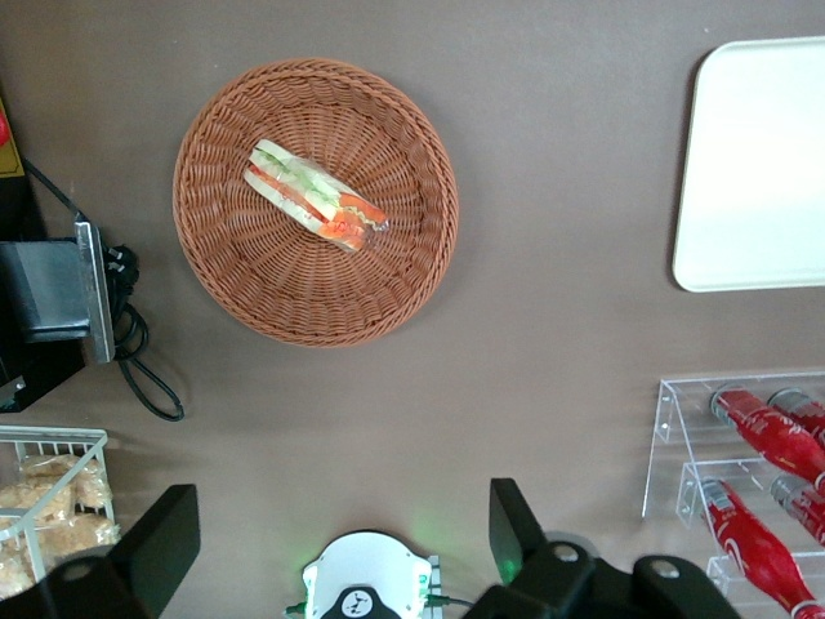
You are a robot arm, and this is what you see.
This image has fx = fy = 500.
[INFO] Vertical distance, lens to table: 575 millimeters
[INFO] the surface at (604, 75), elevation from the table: 0 millimeters
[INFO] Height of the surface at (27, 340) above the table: 90 millimeters
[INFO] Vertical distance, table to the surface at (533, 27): 0 millimeters
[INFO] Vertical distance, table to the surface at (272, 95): 28 millimeters
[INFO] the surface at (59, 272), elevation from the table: 77 millimeters
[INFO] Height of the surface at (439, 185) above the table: 41 millimeters
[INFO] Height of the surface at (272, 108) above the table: 18 millimeters
